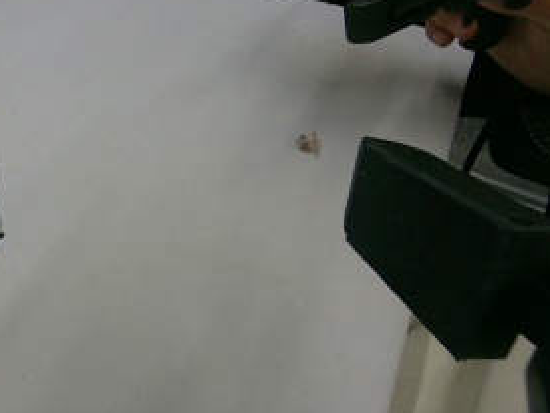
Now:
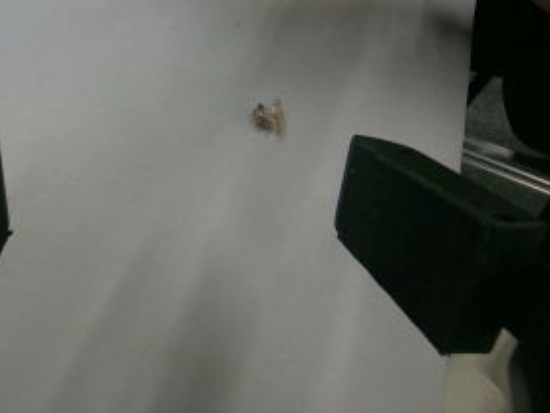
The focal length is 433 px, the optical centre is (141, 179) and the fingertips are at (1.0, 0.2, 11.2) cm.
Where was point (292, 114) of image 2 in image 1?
[326, 143]
